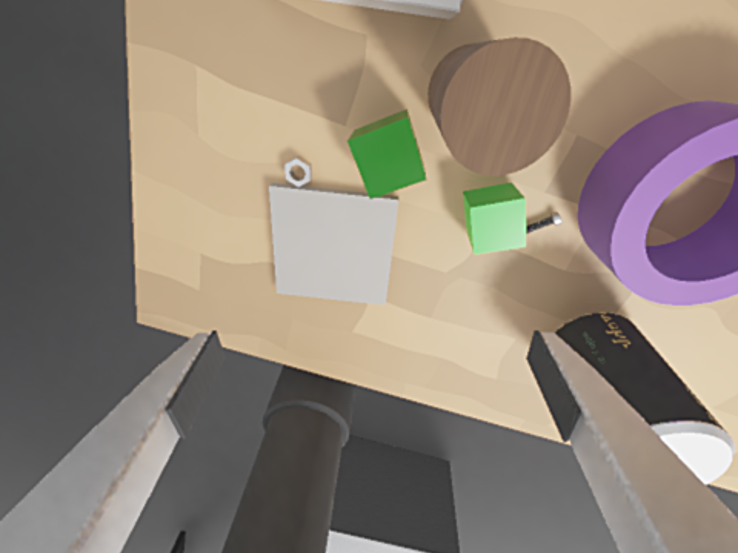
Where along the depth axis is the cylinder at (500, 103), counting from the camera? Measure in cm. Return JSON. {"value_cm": 13.8}
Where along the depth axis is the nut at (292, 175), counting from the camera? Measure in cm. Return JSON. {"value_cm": 24.5}
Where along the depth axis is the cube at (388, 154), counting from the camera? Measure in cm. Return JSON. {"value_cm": 20.3}
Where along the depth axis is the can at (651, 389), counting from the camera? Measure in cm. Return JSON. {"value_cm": 21.7}
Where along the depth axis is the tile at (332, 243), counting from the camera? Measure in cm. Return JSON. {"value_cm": 26.5}
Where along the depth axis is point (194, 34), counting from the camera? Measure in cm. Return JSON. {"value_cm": 21.2}
